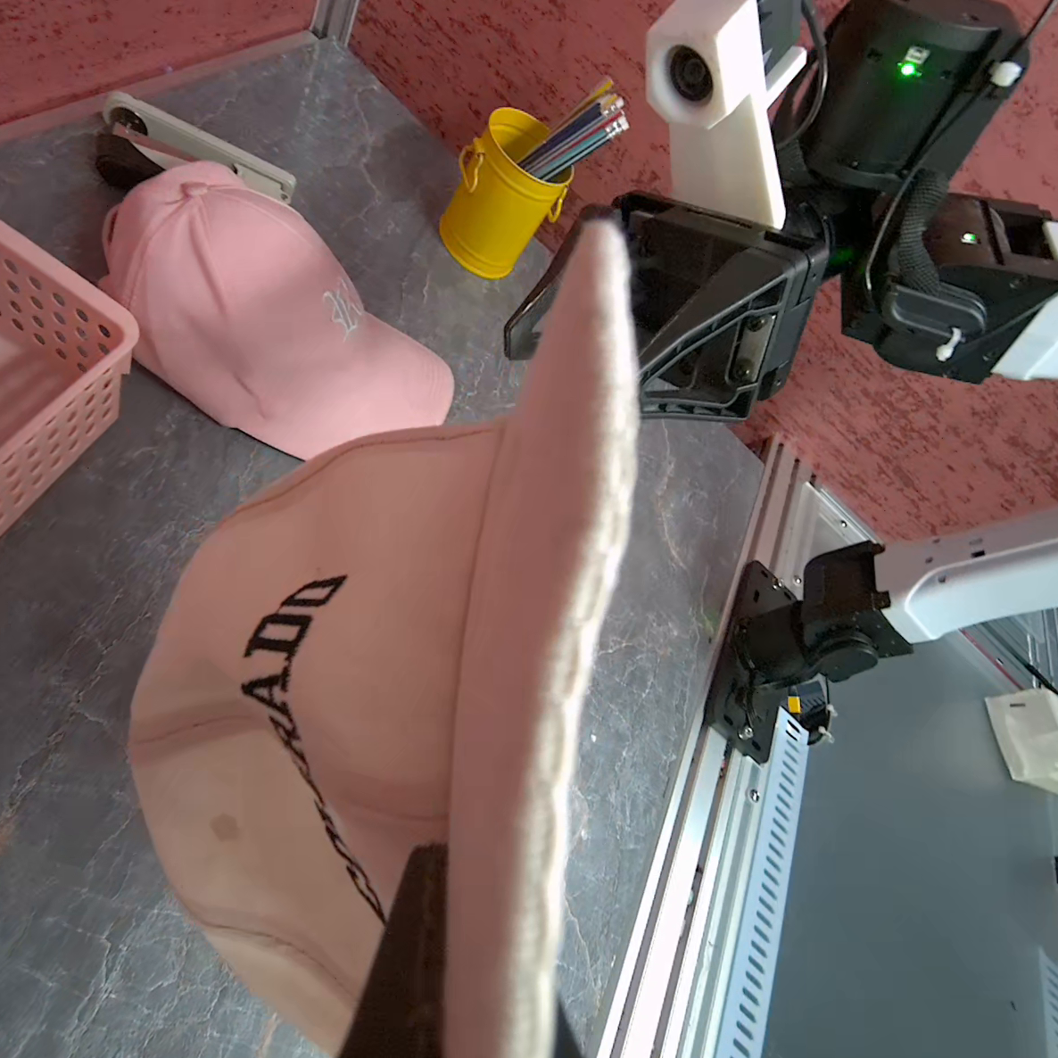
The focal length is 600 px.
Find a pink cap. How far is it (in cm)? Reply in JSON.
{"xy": [257, 305], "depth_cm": 39.3}
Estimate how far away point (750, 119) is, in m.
0.220
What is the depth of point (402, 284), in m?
0.592
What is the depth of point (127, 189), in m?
0.486
